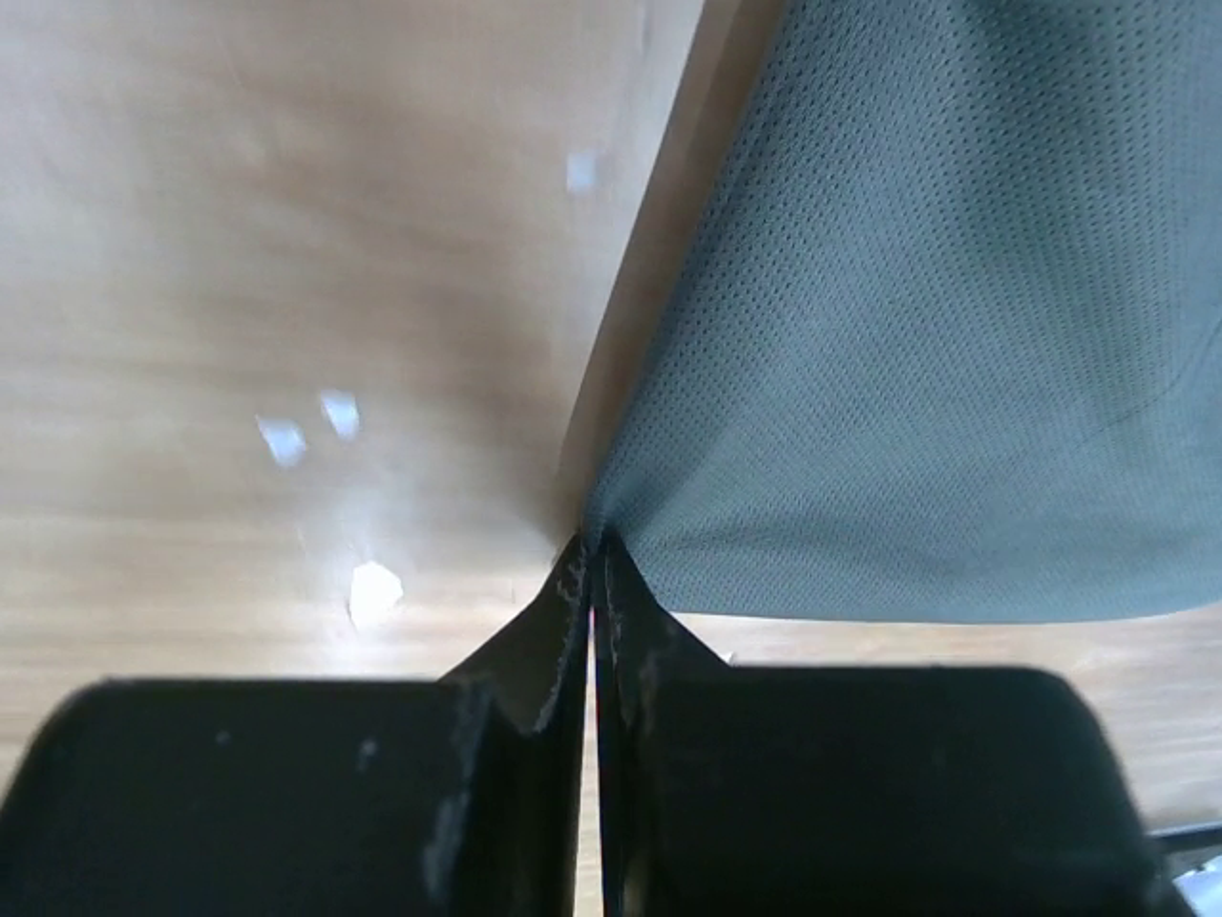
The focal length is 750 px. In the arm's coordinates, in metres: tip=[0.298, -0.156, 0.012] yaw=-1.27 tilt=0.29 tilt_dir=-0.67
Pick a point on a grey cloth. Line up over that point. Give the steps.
Grey cloth: pixel (927, 400)
Spot straight below the gripper: (596, 554)
Error right in the picture ≈ 0.062 m
Error up in the picture ≈ 0.030 m
Picture right, in the arm's axes = (cos(yaw), sin(yaw)) = (cos(-1.27), sin(-1.27)) = (0.296, -0.955)
Picture up, in the arm's axes = (-sin(yaw), cos(yaw)) = (0.955, 0.296)
Move = error right × picture right + error up × picture up = 0.062 × (0.296, -0.955) + 0.030 × (0.955, 0.296) = (0.047, -0.050) m
Goal = tip + move = (0.298, -0.156) + (0.047, -0.050) = (0.345, -0.206) m
Length of the move = √(0.047² + (-0.050)²) = 0.069 m
Lined up before the move (within 0.02 m)? 0.069 ≥ 0.02, so no
